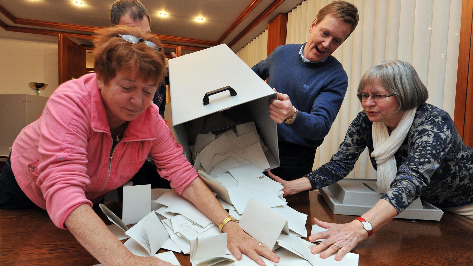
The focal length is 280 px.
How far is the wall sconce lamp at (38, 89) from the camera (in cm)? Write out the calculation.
Endpoints: (29, 84), (47, 84)
True size ≈ 34.4 cm
Size in the image = 47 - 29 = 18 px
Depth = focal length × true size / size in the image = 280 × 34.4 / 18 = 535.1 cm
